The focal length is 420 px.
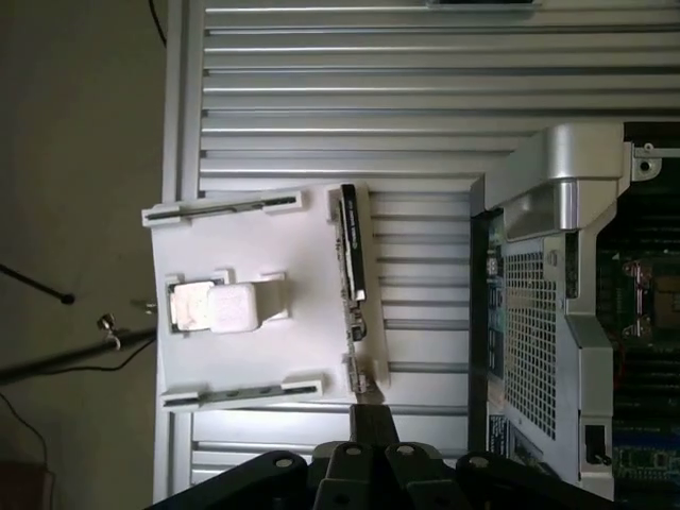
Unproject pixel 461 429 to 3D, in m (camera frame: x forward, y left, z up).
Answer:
(0.379, -0.112, -0.155)

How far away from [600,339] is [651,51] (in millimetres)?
323

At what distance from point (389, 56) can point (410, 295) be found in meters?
0.23

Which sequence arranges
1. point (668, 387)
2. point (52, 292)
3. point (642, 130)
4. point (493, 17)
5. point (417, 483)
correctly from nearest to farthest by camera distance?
point (417, 483) < point (642, 130) < point (668, 387) < point (493, 17) < point (52, 292)

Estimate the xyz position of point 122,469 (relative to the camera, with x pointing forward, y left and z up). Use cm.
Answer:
(128.4, 67.2, -65.0)

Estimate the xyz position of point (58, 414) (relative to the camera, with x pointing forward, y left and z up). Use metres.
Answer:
(1.310, 0.888, -0.491)

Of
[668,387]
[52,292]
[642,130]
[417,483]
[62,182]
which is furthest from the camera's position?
[62,182]

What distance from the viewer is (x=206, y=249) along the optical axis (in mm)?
393

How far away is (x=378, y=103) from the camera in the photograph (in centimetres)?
39.8

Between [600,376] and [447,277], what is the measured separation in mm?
183

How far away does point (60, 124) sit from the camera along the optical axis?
1.36m

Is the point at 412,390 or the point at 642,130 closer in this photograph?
the point at 642,130

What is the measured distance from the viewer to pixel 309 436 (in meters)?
0.39

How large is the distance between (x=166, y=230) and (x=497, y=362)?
318 millimetres

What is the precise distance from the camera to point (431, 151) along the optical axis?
393 mm

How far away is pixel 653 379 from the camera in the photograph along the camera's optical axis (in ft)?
1.17

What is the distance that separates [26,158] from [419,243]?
151.6 cm

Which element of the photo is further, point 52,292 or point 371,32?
point 52,292

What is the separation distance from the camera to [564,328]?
230 millimetres

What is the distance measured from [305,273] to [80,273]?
1.23 m

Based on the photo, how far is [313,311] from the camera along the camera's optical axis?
0.38 metres

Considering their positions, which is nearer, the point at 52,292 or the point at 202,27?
the point at 202,27

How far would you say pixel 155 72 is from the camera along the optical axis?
1.33 metres
